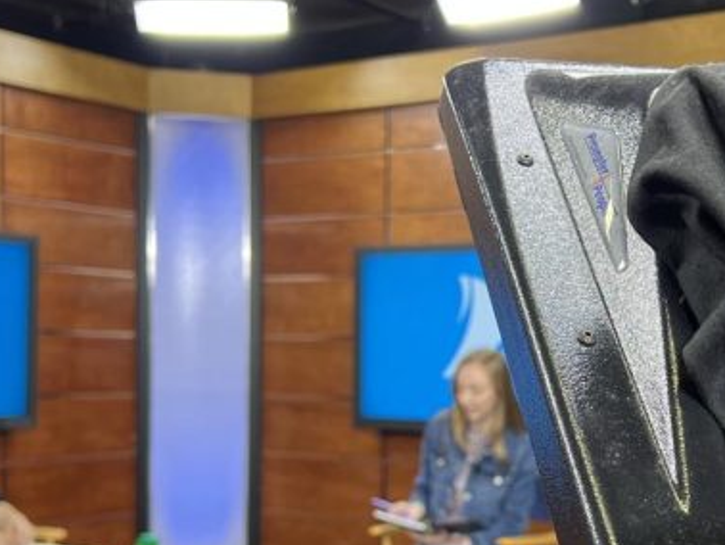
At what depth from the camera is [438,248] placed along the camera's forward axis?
19.4 ft

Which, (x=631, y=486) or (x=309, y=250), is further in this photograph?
(x=309, y=250)

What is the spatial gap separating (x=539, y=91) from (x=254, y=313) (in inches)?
223

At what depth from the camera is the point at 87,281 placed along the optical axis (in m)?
6.22

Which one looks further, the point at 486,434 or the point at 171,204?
the point at 171,204

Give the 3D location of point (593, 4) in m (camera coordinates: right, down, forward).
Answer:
(1.12, -1.28, 6.35)

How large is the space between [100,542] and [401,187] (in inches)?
87.2

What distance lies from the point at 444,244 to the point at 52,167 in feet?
5.92

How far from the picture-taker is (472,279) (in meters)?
5.81

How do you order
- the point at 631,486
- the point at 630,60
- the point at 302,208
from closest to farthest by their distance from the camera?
the point at 631,486 → the point at 630,60 → the point at 302,208

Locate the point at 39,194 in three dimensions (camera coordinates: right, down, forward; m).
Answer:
(-1.44, -0.34, 6.03)

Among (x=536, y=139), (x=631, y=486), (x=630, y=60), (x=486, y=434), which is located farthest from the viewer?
(x=630, y=60)

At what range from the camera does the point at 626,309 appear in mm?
844

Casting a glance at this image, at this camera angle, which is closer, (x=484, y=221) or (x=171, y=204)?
(x=484, y=221)

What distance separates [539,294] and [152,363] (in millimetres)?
5747

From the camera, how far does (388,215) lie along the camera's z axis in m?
6.18

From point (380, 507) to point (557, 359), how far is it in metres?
3.84

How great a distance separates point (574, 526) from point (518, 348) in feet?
0.42

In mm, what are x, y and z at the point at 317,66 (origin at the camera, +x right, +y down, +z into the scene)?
(-215, -1017, 6662)

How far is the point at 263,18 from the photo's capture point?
17.2ft

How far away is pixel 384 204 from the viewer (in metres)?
6.20

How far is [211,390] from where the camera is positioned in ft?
21.3

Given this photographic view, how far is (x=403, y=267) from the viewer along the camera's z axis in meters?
6.01
